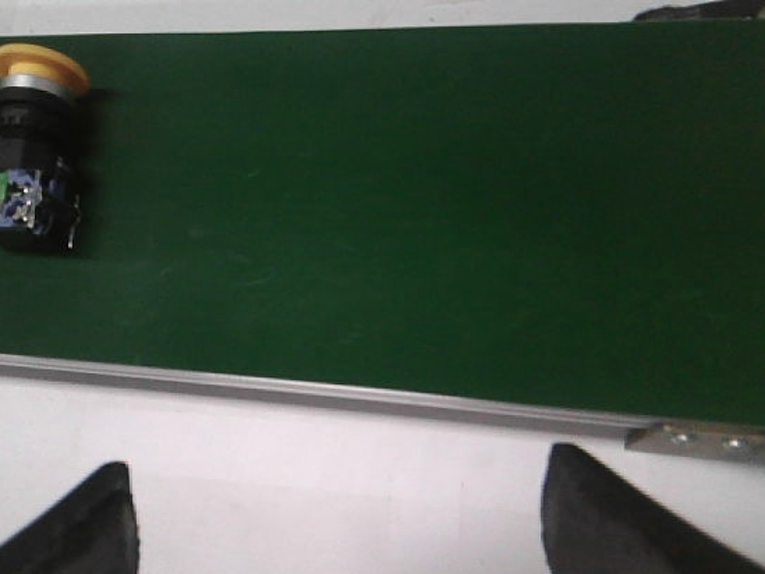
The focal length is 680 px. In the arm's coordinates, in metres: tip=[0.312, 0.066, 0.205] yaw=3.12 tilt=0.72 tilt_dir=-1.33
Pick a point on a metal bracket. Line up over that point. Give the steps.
Metal bracket: pixel (691, 439)
Going straight down, the gripper lands at: (442, 530)
Offset right in the picture ≈ 0.086 m
Offset up in the picture ≈ 0.025 m
Picture right, in the arm's axes = (cos(yaw), sin(yaw)) = (cos(3.12), sin(3.12)) = (-1.000, 0.022)
Picture up, in the arm's axes = (-sin(yaw), cos(yaw)) = (-0.022, -1.000)
Move = offset right × picture right + offset up × picture up = 0.086 × (-1.000, 0.022) + 0.025 × (-0.022, -1.000) = (-0.087, -0.023) m
Target = tip + move = (0.312, 0.066) + (-0.087, -0.023) = (0.225, 0.043) m
Distance to move = √((-0.087)² + (-0.023)²) = 0.090 m
Already lined up (within 0.02 m)? 0.090 ≥ 0.02, so no
